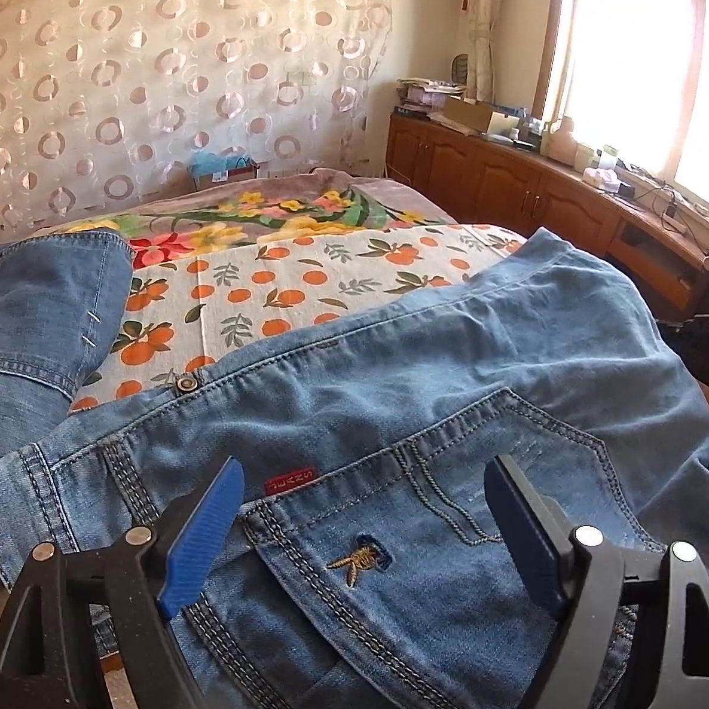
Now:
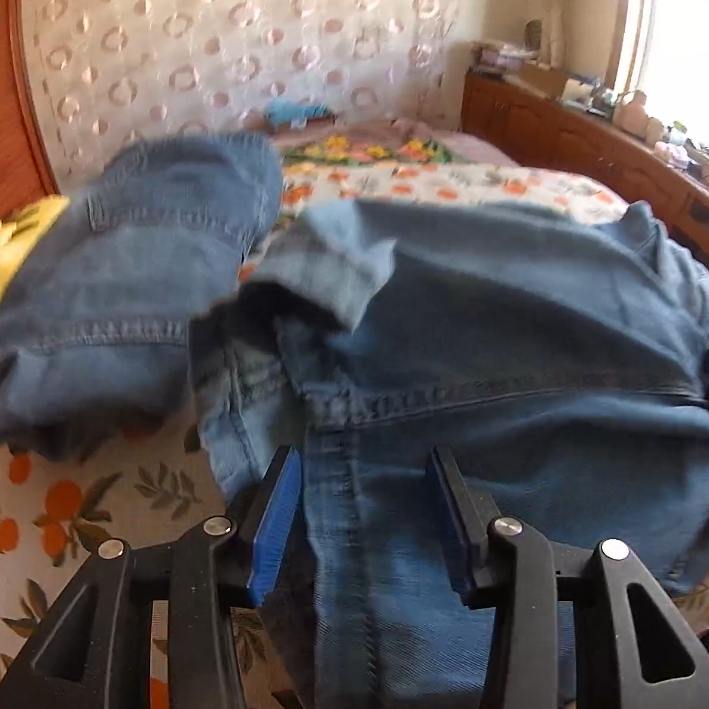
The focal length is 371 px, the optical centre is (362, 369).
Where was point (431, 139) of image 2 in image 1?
[349, 188]
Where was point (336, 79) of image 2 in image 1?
[260, 127]
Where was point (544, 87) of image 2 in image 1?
[469, 123]
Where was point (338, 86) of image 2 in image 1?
[261, 134]
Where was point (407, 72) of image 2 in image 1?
[330, 116]
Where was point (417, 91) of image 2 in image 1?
[340, 136]
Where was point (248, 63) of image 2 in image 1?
[173, 113]
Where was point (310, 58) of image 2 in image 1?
[234, 107]
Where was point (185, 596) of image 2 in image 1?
on the gripper
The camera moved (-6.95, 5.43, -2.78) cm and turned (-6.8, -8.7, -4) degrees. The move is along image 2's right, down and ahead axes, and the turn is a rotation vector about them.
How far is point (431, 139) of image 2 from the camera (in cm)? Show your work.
In image 1: (349, 188)
Lens distortion: too large to triangulate
Depth ≈ 116.7 cm
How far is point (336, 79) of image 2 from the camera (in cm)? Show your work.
In image 1: (260, 127)
Lens distortion: too large to triangulate
Depth ≈ 146.7 cm
